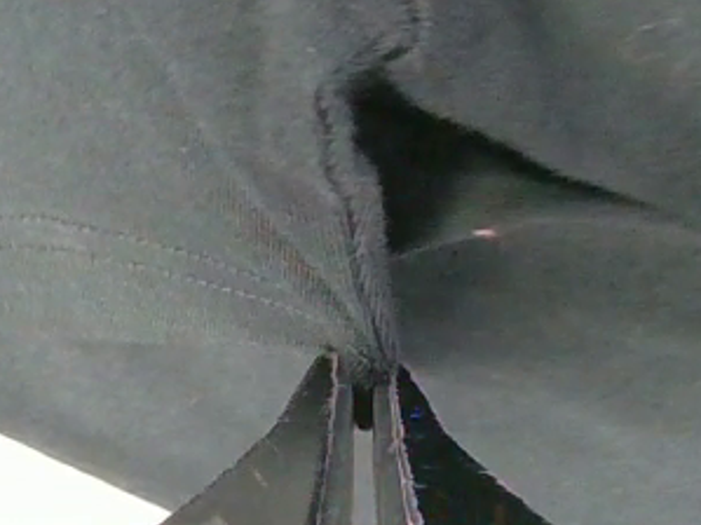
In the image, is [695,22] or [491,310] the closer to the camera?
[695,22]

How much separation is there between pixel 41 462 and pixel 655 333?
15.2cm

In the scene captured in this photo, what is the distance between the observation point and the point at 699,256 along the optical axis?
0.128m

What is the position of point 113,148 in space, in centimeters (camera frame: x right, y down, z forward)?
(-3.7, -1.8, 14.7)

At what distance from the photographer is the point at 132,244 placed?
0.517 ft

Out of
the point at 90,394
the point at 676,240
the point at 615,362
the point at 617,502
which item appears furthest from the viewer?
the point at 90,394

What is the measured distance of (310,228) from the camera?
139 millimetres

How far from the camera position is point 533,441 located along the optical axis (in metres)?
0.168

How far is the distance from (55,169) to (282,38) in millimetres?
51

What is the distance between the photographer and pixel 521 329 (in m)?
0.149

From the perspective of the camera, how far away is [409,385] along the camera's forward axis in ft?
0.422

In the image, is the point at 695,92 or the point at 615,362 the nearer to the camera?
the point at 695,92

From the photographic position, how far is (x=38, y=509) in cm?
24.2

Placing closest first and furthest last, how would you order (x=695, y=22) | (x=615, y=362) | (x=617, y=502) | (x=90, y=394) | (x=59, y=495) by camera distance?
(x=695, y=22) < (x=615, y=362) < (x=617, y=502) < (x=90, y=394) < (x=59, y=495)

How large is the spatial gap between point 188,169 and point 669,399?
3.38 inches

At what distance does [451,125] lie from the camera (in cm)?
12.7

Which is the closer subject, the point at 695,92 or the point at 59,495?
the point at 695,92

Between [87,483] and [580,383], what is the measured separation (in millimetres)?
128

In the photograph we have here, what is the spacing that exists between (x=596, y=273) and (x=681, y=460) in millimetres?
44

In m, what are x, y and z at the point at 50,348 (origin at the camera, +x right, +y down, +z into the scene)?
(-0.062, 0.018, 0.193)

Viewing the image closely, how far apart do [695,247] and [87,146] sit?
9.4 centimetres

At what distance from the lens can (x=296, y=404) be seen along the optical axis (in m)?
0.121

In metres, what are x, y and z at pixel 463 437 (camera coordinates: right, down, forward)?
(0.021, 0.033, 0.173)
